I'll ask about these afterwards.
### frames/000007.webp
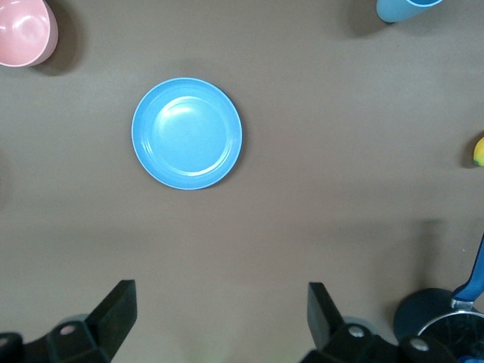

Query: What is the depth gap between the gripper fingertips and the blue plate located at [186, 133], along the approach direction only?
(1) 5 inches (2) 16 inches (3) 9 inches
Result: (2)
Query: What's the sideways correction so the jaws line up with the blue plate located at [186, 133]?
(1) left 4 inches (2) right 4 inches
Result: (1)
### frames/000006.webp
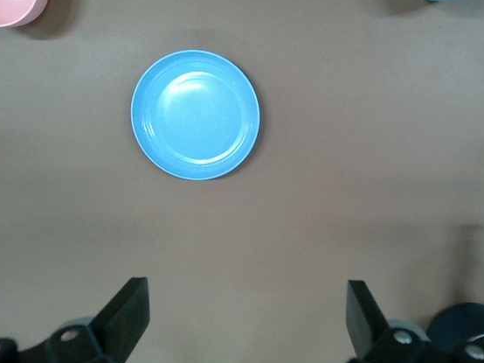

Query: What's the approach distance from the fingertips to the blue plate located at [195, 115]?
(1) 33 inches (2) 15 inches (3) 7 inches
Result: (2)
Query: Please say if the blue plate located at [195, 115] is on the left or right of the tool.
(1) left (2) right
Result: (1)
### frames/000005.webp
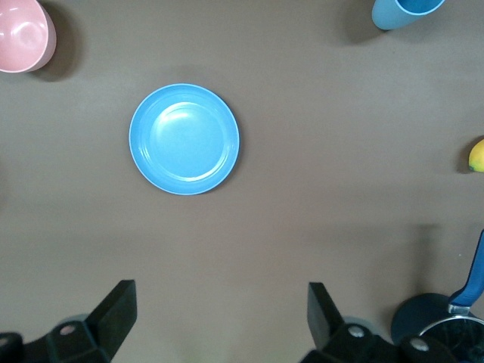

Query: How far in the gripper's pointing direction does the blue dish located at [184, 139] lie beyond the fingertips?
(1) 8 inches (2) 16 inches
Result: (2)
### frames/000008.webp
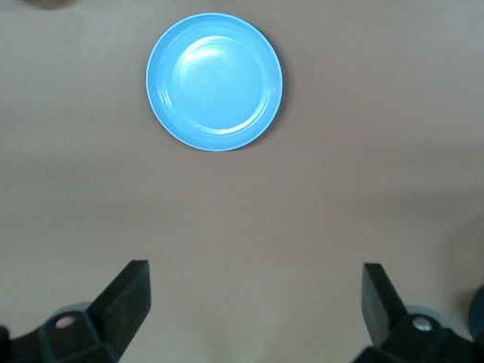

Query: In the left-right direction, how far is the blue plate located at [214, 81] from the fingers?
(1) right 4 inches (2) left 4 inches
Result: (2)
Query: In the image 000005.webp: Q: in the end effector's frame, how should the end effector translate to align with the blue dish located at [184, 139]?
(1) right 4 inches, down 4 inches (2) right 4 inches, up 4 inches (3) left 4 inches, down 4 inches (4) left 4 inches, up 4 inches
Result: (4)
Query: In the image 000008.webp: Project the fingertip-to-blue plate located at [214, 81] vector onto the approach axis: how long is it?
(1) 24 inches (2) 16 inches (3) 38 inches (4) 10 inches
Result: (2)
